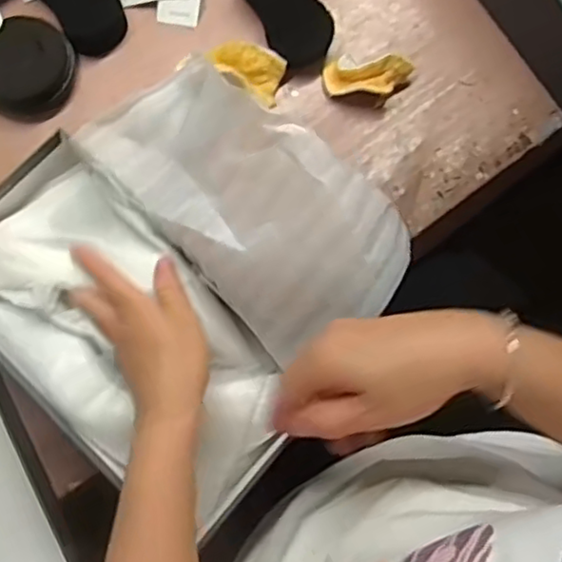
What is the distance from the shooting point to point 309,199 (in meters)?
0.442

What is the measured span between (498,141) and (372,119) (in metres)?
0.119

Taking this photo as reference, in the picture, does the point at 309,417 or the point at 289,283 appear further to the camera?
the point at 289,283

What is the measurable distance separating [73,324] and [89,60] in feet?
0.896

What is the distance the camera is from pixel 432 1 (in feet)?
2.102

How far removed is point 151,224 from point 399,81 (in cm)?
28.0

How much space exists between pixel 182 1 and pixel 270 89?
12.7 centimetres

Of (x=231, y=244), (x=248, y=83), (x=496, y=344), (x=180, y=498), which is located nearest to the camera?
(x=496, y=344)

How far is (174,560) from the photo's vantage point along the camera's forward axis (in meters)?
0.412

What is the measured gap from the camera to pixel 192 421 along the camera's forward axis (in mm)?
450

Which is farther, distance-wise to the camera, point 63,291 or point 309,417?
point 63,291

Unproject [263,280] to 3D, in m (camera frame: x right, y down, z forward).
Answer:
(-0.013, -0.003, 0.469)

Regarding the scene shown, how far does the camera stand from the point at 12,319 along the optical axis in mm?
495

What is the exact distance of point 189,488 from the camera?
0.436 m

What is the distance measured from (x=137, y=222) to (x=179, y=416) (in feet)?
0.494

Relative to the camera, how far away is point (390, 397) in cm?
38.9

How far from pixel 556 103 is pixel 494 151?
79mm

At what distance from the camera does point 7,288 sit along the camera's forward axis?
1.654ft

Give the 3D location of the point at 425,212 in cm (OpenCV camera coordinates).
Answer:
(13.0, -6.5, 59.6)

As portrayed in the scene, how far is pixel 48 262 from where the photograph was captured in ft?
1.649

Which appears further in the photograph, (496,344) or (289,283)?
(289,283)

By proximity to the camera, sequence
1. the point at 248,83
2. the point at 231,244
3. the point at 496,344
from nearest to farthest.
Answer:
the point at 496,344, the point at 231,244, the point at 248,83

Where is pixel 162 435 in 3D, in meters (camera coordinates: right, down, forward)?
(-0.078, 0.096, 0.432)
